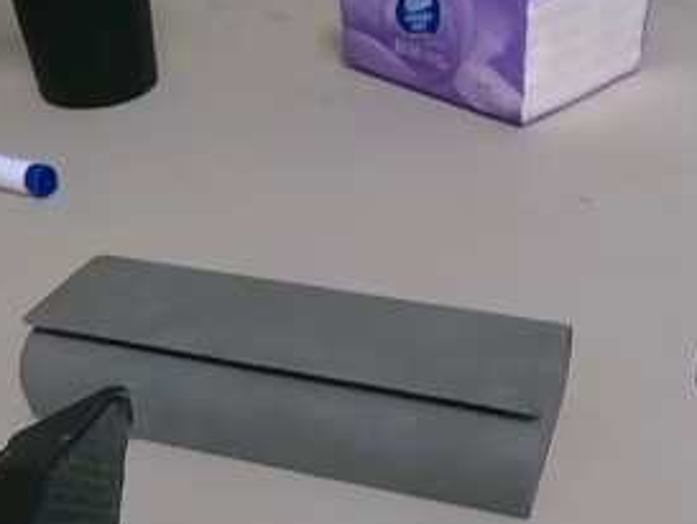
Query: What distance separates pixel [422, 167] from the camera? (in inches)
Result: about 17.4 in
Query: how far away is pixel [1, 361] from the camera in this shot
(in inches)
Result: about 13.3 in
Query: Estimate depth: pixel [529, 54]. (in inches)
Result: about 17.6 in
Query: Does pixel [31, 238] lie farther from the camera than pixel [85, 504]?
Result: yes
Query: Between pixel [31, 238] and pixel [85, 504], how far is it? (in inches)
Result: about 12.4 in
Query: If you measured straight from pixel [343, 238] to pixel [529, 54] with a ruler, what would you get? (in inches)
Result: about 5.0 in
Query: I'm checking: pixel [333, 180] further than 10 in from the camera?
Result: yes
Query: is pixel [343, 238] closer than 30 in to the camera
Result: yes
